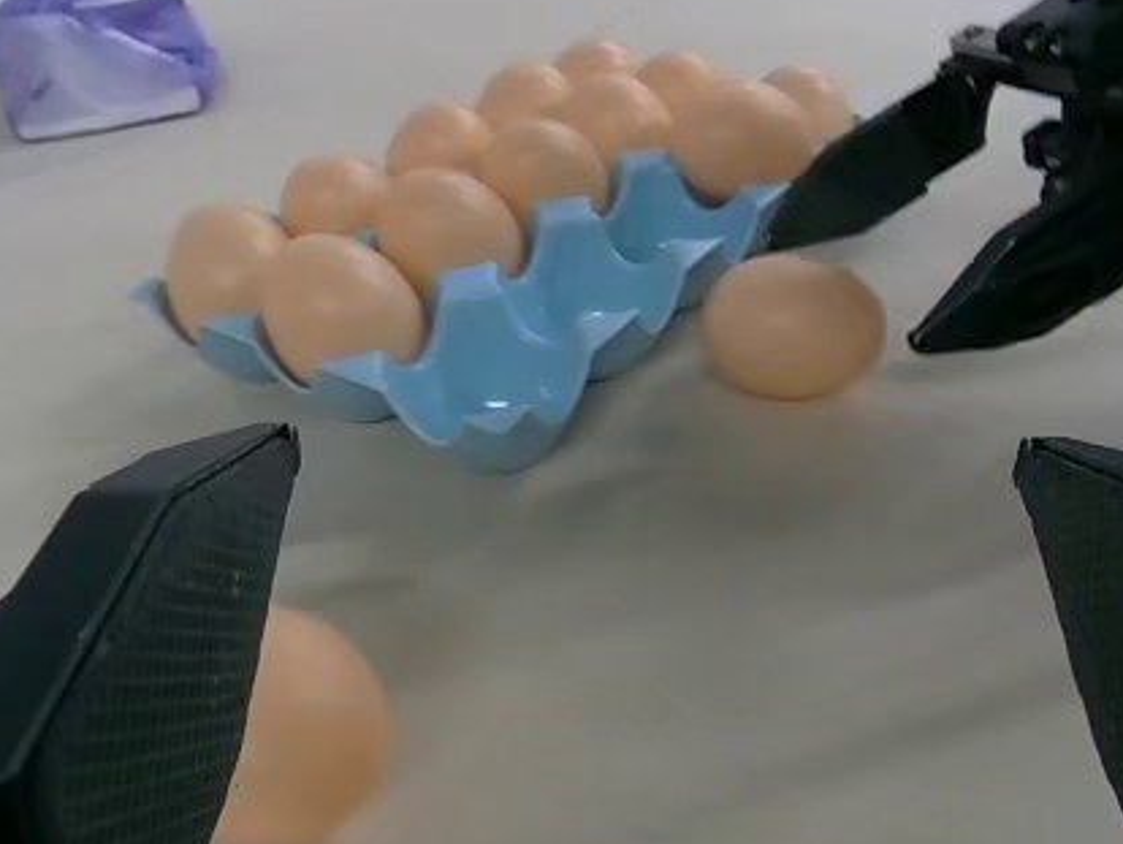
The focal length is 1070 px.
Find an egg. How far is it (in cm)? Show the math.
Location: (340, 299)
Endpoints: (261, 316), (410, 287)
Span in the image = √((410 − 261)² + (316 − 287)²) = 152 px
True span ≈ 4.0 cm
Depth = focal length × true span ÷ span in the image = 1070 × 4.0 ÷ 152 = 28.2 cm
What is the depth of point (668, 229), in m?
0.34
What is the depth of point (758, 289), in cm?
28.3
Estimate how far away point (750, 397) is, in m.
0.29
